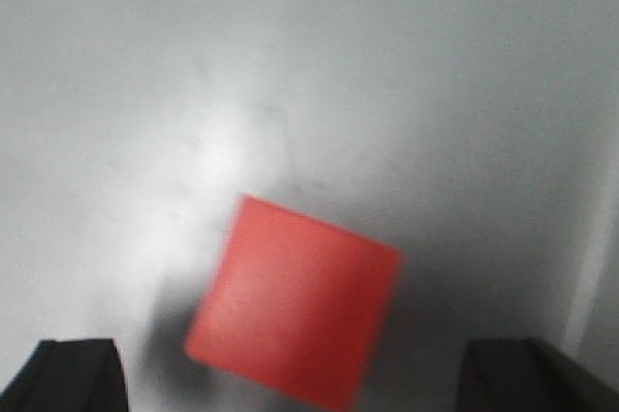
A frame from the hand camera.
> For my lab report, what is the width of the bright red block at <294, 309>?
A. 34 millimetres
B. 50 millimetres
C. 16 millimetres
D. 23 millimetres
A.
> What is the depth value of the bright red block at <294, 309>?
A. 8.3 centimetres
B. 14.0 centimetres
B.
